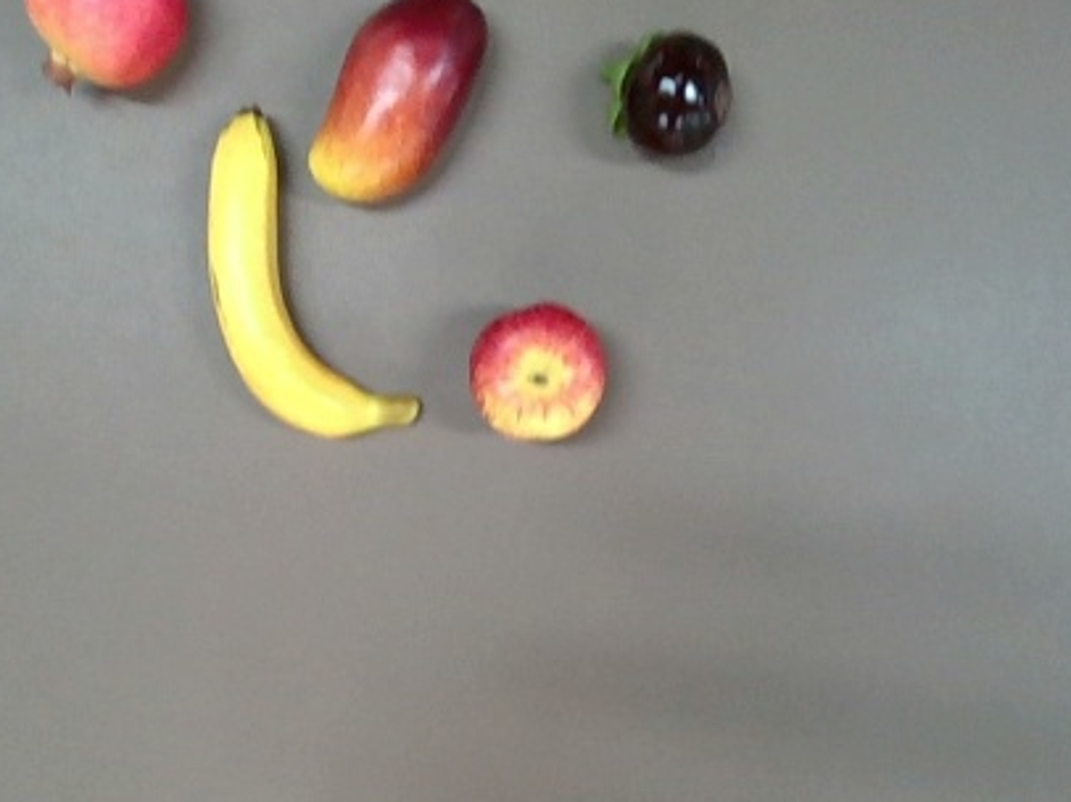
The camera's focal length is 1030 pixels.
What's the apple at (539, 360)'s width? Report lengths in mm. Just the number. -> 71
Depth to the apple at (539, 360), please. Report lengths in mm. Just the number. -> 537
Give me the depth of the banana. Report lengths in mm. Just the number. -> 576
